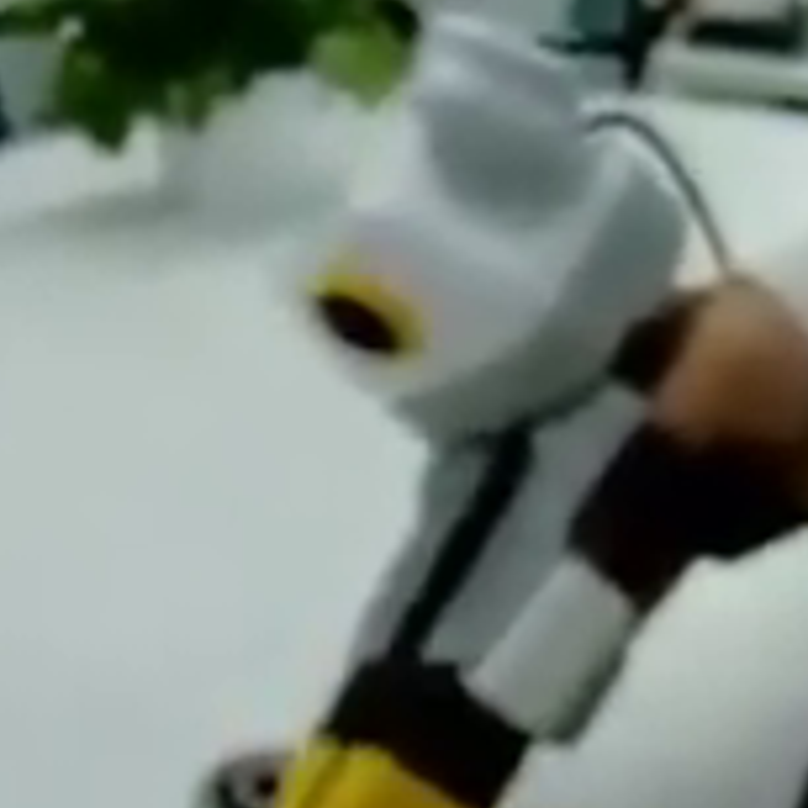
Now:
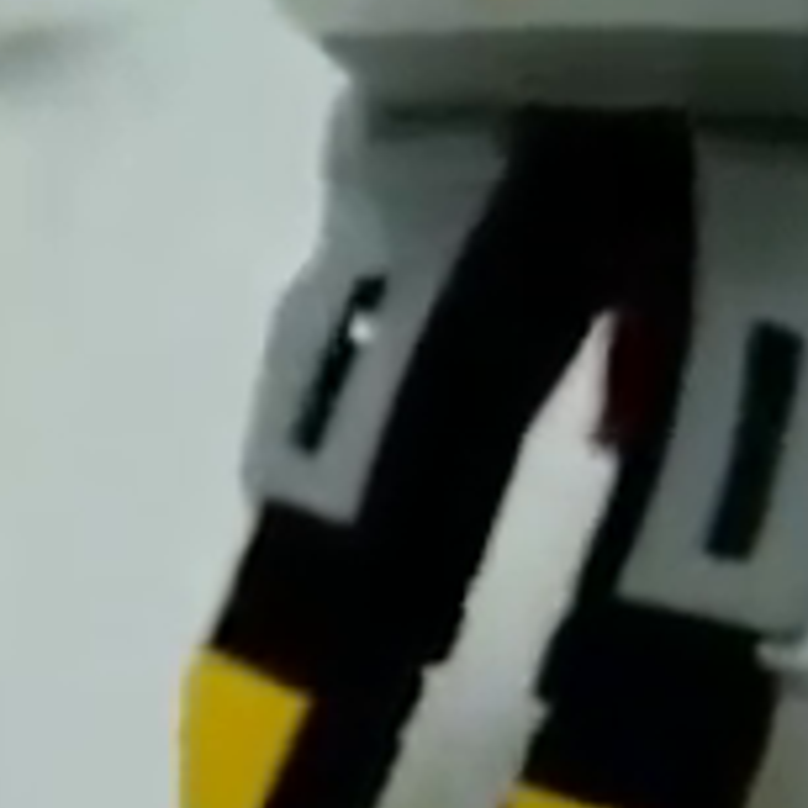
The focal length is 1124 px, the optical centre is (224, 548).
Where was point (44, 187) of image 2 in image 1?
hidden
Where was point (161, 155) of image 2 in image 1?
hidden
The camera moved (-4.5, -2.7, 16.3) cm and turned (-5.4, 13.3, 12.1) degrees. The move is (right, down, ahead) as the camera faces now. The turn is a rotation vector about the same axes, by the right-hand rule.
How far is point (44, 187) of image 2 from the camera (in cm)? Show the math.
Match in image 1: hidden, so can't triangulate
Depth ≈ 48.0 cm
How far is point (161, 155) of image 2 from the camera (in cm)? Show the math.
Match in image 1: hidden, so can't triangulate
Depth ≈ 49.9 cm
